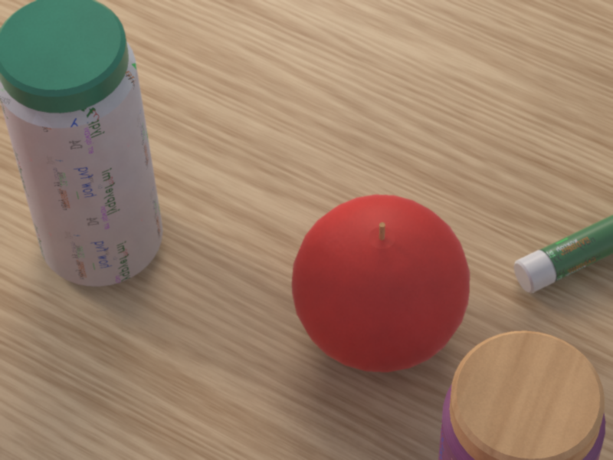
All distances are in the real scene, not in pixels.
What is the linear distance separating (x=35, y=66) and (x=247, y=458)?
201 mm

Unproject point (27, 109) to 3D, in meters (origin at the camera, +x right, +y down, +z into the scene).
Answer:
(-0.117, -0.051, 0.723)

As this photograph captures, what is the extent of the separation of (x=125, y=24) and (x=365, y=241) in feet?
0.786

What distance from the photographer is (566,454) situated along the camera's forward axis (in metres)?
0.632

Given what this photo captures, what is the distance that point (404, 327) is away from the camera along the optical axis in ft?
2.463

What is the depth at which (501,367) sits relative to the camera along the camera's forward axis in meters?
0.652

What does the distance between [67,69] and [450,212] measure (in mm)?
226

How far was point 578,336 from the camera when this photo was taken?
81.0cm

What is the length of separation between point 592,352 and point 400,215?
12.0 cm

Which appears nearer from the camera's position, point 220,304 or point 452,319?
point 452,319

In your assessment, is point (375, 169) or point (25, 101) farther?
point (375, 169)

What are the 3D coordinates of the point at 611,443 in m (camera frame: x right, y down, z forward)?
(0.137, 0.096, 0.779)

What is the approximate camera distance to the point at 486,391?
647 mm

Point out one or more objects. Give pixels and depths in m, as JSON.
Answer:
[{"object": "jar", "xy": [80, 139], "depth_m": 0.730}]

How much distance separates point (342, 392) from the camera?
31.36 inches

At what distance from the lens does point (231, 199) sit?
85.9 cm

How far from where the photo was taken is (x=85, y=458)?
781mm

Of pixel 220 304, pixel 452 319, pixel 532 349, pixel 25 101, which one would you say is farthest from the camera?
pixel 220 304
